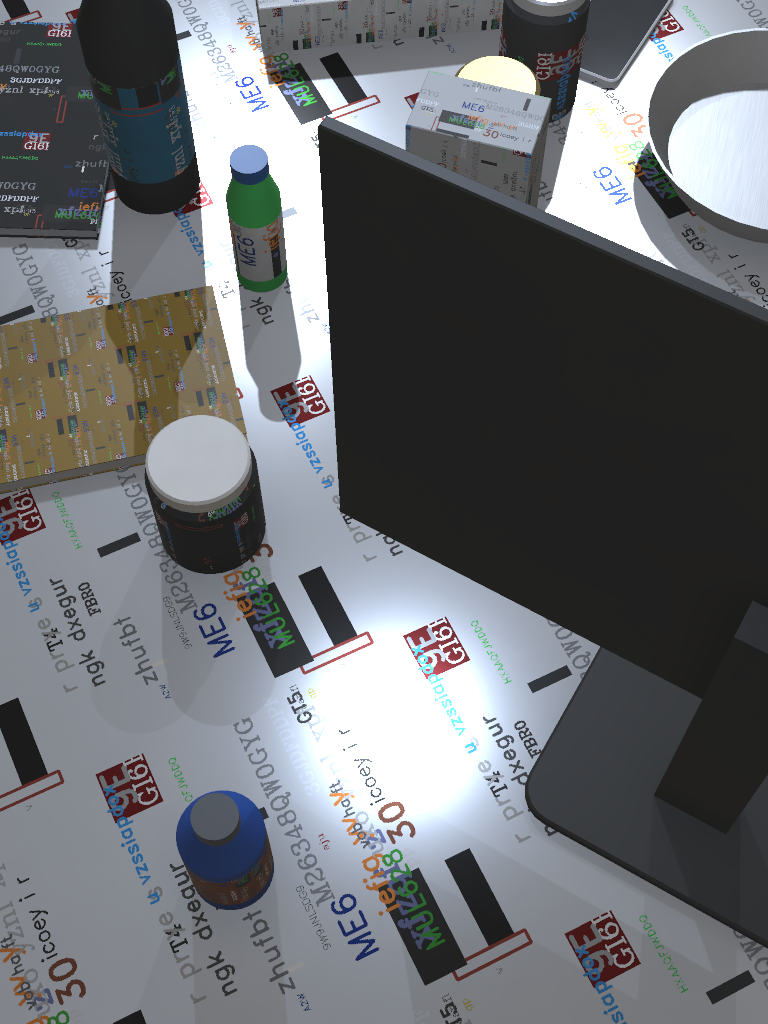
Is the jar seen at (205, 494) at less than 700mm from the camera? No
Which of the point at (50, 50) and the point at (490, 95) is at the front, depth-wise? point at (490, 95)
How distant is the bottle seen at (256, 221) from the jar seen at (205, 494)? (Unit: millimetres) Just the number. 263
